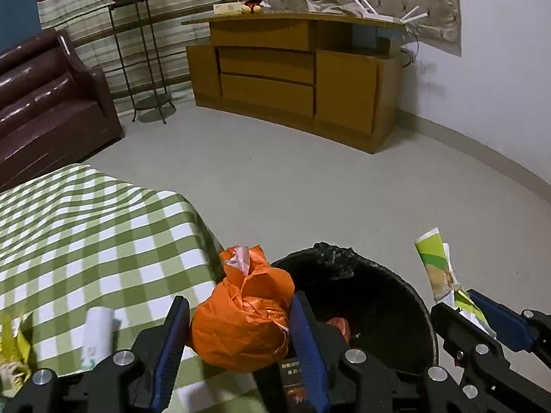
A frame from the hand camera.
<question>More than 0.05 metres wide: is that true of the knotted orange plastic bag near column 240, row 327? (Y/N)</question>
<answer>N</answer>
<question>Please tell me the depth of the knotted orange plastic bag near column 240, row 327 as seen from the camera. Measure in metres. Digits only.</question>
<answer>0.097</answer>
